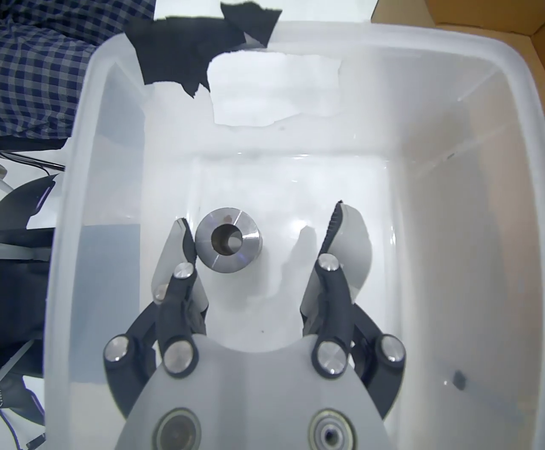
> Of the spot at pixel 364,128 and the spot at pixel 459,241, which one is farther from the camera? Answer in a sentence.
The spot at pixel 364,128 is deeper.
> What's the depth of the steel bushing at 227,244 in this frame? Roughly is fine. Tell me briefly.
Estimated at 0.12 m.
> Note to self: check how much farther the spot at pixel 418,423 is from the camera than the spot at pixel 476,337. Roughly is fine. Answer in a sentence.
It's 0.04 m farther away.
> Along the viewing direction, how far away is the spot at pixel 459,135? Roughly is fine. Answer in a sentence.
It's 0.10 m away.
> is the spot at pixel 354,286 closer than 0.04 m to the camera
Nope
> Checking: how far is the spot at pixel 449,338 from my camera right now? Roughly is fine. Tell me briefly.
Approximately 0.11 m.
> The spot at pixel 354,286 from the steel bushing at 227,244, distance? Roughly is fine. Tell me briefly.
Around 0.07 m, point to point.
